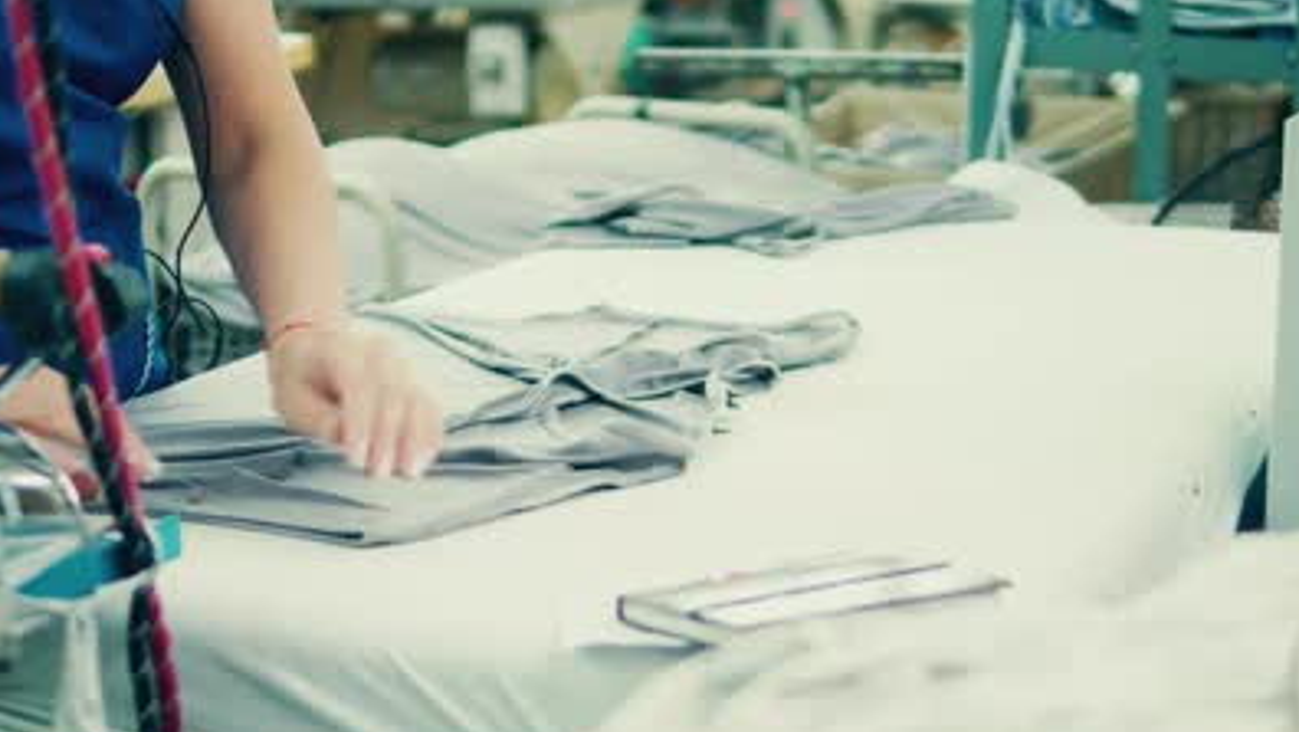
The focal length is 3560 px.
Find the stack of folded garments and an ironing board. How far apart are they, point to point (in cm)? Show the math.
Stack of folded garments: at (496, 421), depth: about 263.0 cm
Ironing board: at (861, 451), depth: about 261.1 cm
Difference across the image: about 26.8 cm
Depth difference = 263.0 - 261.1 = 1.9 cm
Straight-line distance = sqrt(difference across the image^2 + depth difference^2) = sqrt(26.8^2 + 1.9^2) = 26.9 cm
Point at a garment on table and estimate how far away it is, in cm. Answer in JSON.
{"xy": [585, 201], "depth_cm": 380.1}
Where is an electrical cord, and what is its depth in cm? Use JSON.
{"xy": [201, 103], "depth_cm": 276.7}
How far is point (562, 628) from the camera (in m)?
2.25
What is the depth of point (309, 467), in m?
2.52
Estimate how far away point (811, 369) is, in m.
2.88
